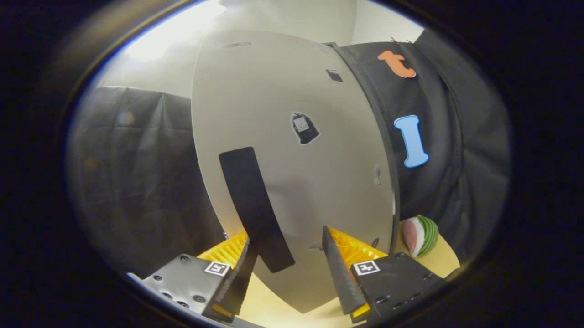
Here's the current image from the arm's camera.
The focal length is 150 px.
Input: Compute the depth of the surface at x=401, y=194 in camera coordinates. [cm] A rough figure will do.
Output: About 71 cm.
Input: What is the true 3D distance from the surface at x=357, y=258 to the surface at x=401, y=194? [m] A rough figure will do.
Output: They're about 0.86 m apart.
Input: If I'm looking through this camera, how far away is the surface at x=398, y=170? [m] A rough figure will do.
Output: Roughly 0.70 m.
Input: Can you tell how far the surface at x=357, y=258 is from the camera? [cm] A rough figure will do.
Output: Maybe 8 cm.
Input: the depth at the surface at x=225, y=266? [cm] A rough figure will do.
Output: Estimated at 6 cm.
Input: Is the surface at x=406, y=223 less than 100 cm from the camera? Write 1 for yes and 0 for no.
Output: 1
